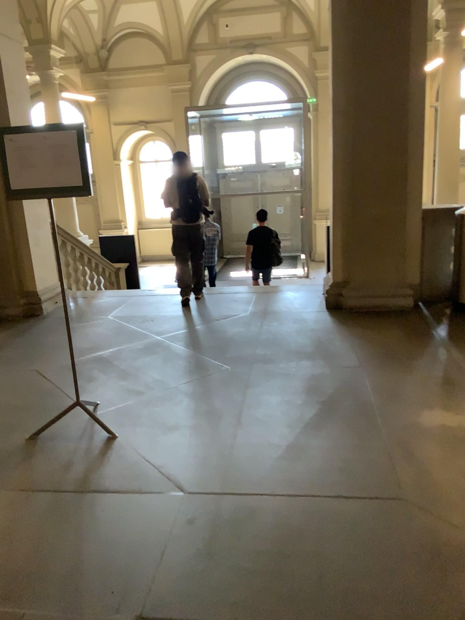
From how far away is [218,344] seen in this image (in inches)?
183

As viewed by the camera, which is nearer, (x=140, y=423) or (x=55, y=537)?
(x=55, y=537)

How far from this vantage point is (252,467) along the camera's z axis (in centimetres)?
265

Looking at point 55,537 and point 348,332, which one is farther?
point 348,332

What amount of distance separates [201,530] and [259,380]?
166 cm

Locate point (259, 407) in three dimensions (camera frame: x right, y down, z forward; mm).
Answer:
(181, 677, 3346)

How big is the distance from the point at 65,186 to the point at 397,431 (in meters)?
2.36

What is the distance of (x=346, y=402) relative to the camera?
10.9 feet

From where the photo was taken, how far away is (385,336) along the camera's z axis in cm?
462

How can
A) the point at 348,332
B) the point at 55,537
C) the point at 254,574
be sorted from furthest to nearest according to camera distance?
1. the point at 348,332
2. the point at 55,537
3. the point at 254,574

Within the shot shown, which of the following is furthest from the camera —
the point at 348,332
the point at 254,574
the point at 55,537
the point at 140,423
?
the point at 348,332

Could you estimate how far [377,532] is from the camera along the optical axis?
6.99 feet

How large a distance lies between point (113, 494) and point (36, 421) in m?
1.09

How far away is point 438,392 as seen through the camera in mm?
3432

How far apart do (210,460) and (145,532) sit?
61 centimetres

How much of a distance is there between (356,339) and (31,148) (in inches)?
120

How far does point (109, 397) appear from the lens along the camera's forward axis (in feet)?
11.9

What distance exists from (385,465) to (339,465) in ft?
0.76

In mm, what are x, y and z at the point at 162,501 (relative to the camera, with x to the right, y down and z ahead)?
(-328, 940, 2430)

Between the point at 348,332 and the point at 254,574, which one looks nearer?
the point at 254,574

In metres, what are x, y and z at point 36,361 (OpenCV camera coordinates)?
(-1.67, 0.49, 4.39)

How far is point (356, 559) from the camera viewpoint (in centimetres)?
199

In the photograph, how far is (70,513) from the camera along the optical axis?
239 centimetres
